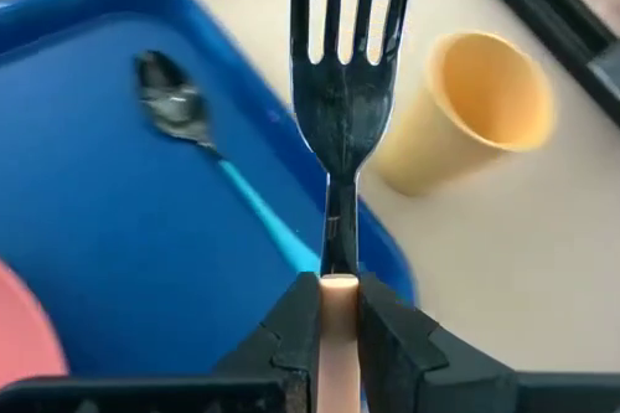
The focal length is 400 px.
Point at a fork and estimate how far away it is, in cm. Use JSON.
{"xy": [341, 92], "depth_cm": 10.2}
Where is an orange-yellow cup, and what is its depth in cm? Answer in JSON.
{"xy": [479, 117], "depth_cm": 27.2}
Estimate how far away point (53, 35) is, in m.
0.29
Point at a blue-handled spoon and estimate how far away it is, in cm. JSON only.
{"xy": [174, 103], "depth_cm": 29.5}
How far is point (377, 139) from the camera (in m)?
0.10
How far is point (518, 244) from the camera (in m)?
0.34
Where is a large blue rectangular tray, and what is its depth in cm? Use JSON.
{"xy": [41, 168], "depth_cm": 26.6}
